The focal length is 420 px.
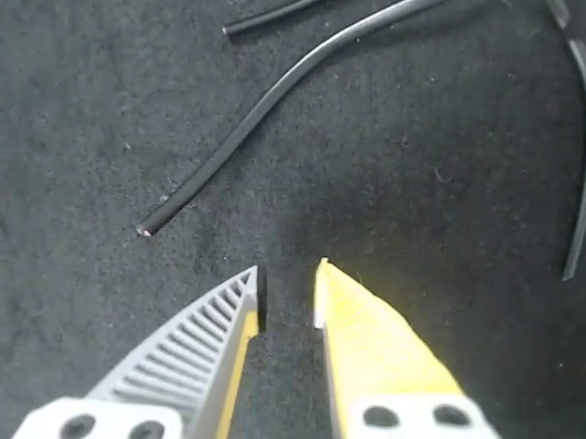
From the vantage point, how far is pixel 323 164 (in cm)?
13.6

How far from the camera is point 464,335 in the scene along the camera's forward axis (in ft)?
0.47

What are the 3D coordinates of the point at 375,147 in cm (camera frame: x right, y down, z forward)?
(2.6, -2.3, 13.5)

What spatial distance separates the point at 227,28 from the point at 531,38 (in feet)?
0.31

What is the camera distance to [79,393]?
0.15 m

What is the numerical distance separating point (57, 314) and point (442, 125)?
0.14 meters

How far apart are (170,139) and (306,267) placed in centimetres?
6.2

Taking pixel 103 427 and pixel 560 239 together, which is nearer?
pixel 103 427

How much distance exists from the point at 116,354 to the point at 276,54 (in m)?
0.12

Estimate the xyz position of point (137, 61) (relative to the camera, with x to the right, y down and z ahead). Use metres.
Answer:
(-0.050, -0.051, 0.134)

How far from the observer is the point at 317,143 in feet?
0.45

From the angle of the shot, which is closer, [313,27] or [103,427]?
[103,427]

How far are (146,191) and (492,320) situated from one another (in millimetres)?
123

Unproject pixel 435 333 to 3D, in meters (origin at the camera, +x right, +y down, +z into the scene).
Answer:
(0.048, 0.038, 0.143)

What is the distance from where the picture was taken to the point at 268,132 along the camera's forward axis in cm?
13.6

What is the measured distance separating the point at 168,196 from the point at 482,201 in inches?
4.02

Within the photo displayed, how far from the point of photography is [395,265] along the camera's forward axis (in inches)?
5.53

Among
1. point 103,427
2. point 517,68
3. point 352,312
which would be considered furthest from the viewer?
point 517,68

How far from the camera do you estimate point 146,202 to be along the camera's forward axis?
5.52 inches

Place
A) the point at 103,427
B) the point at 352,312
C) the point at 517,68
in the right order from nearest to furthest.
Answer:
the point at 103,427
the point at 352,312
the point at 517,68

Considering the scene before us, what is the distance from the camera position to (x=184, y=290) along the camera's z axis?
0.14 m

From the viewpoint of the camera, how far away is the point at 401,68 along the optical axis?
13.1 cm
